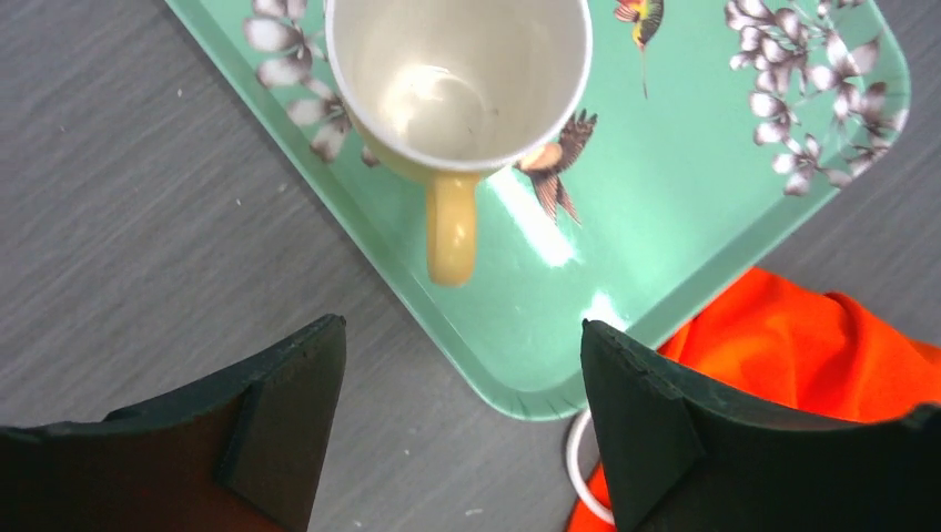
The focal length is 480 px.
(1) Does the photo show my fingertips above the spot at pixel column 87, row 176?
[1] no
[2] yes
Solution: 1
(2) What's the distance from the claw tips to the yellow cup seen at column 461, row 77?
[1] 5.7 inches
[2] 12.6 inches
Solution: 1
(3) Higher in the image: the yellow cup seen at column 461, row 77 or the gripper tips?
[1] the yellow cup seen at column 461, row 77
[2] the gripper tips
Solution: 1
